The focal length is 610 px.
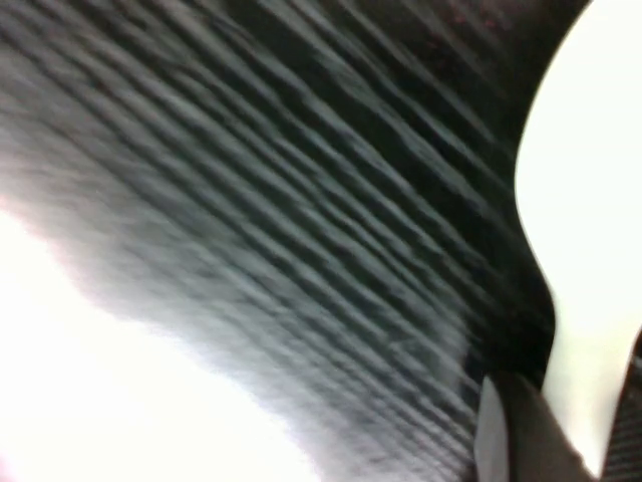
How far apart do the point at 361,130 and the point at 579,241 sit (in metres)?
0.045

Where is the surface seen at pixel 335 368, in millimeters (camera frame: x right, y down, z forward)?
(4, 24, 131)

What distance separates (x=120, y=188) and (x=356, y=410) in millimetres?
68

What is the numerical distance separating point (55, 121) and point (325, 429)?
0.275 feet

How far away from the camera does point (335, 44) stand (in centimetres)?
10.9

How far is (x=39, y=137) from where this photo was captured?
115 millimetres

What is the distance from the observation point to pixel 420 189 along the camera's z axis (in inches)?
4.64

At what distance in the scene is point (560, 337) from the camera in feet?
0.392

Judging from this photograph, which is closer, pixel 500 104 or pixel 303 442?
pixel 500 104

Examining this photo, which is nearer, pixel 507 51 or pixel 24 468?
pixel 507 51

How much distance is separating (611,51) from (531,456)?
6.5 centimetres

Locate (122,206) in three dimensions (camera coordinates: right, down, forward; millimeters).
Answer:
(-38, -9, 120)

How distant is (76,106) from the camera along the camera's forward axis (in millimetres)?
113

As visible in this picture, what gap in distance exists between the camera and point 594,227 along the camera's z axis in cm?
11.1

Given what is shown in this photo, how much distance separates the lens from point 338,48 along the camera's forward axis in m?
0.109

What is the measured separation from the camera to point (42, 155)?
116mm

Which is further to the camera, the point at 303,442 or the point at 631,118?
the point at 303,442

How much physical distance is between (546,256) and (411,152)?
0.105 ft

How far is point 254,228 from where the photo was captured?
12.2cm

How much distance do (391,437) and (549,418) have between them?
0.049 meters

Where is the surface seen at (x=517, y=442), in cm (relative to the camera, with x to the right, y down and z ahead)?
(2.9, 2.8, 9.0)
